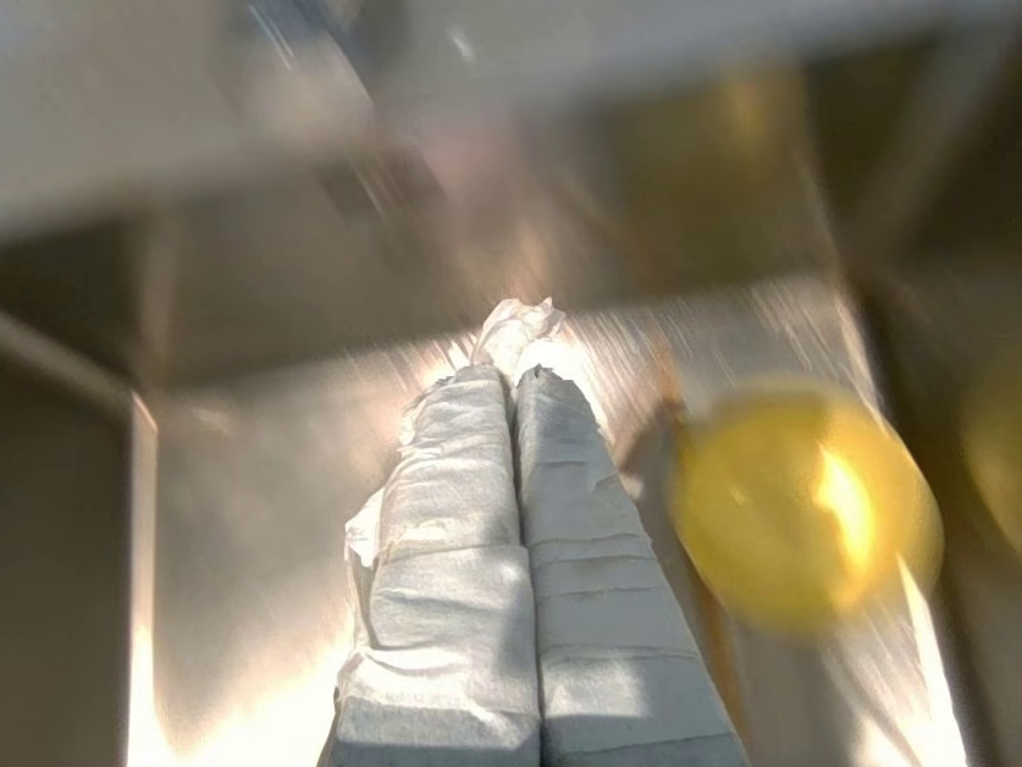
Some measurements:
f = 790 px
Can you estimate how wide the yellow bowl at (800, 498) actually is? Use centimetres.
I'd say 11.9 cm.

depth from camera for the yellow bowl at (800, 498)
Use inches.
Around 16.9 in.

